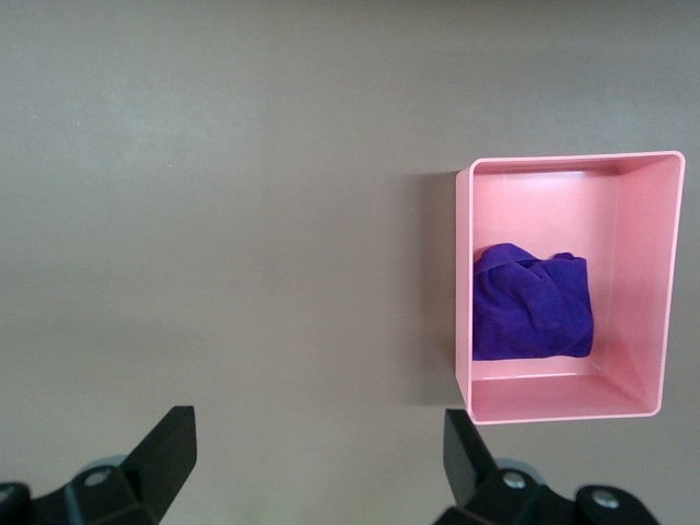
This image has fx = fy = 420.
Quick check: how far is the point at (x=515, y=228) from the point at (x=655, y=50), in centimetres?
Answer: I'd say 28.0 centimetres.
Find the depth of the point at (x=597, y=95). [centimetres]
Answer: About 54.4 centimetres.
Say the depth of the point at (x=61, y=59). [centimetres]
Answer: About 53.3 centimetres from the camera.
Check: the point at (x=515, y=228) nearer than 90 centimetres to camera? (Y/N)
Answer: Y
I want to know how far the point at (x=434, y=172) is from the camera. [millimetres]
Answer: Somewhere near 561 millimetres.
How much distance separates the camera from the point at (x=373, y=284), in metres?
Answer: 0.589 metres, roughly.
